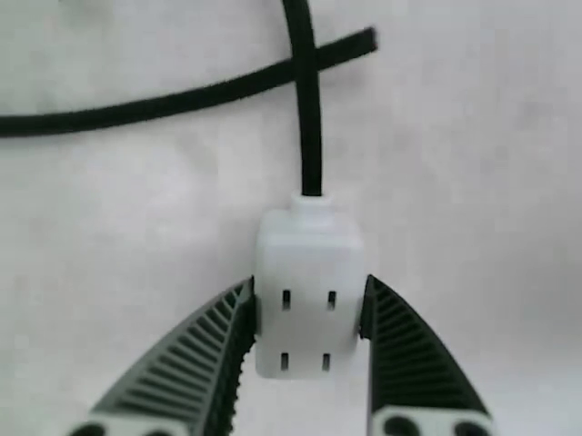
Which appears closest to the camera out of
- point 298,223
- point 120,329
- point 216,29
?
point 216,29

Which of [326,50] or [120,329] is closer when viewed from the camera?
[326,50]

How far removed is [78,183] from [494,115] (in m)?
0.104

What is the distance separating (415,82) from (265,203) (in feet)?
0.157

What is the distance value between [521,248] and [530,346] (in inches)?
1.89

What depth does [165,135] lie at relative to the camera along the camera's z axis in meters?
0.100

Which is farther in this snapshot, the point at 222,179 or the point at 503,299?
the point at 503,299

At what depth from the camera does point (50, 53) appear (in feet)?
0.291

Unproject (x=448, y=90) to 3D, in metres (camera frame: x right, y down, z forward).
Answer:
(0.039, -0.029, 0.097)

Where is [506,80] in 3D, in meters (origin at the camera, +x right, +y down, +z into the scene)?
(0.052, -0.031, 0.096)

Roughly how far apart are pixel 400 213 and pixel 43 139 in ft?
0.305

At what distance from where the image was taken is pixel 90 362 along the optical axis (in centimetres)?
14.0

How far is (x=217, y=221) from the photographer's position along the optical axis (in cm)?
11.4

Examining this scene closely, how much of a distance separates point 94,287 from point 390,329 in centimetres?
8.5

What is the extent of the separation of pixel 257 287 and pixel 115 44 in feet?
0.225

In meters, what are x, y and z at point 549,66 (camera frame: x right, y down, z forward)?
(0.061, -0.033, 0.094)

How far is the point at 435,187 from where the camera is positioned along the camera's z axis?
11.1 centimetres

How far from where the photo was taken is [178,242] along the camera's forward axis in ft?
0.382

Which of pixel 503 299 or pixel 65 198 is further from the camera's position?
pixel 503 299

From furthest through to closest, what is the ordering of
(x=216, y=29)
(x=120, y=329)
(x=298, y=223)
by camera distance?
1. (x=120, y=329)
2. (x=298, y=223)
3. (x=216, y=29)

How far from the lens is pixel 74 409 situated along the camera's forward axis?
153mm

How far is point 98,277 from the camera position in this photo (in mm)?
121

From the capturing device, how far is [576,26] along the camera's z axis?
0.293 feet
